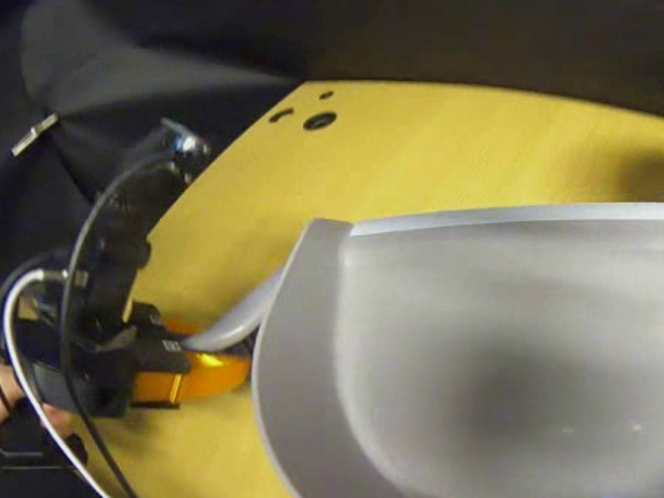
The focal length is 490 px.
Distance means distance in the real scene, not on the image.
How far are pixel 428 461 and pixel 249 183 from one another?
579 mm

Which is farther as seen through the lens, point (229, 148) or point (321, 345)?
point (229, 148)

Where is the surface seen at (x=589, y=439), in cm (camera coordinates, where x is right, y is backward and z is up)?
(8.1, -12.5, -7.0)

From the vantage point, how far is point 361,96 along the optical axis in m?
0.724

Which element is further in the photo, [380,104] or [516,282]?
[380,104]

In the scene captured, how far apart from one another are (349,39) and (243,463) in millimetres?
592

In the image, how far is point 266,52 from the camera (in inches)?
28.55

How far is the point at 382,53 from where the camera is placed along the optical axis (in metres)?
0.633

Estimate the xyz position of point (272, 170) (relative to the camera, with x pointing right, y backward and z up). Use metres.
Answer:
(-0.092, -0.667, 0.125)

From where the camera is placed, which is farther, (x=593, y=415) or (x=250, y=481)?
(x=250, y=481)

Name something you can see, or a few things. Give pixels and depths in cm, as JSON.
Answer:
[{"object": "empty grey dustpan", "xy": [562, 377], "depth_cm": 14.1}]

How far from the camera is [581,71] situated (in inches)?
19.18

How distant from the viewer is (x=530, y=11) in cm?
44.4

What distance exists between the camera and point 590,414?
12.9 cm

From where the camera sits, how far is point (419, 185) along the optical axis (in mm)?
538

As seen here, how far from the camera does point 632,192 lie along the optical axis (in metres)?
0.432

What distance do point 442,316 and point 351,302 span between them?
0.132ft

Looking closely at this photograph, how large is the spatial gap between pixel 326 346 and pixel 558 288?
0.092m
